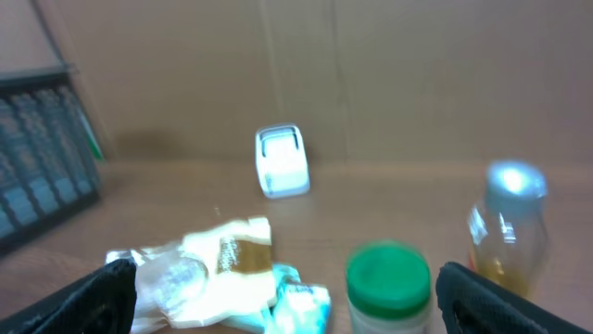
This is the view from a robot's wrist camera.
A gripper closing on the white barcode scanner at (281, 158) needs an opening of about 9.1 cm.
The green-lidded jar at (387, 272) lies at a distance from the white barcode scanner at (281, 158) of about 34.3 cm.
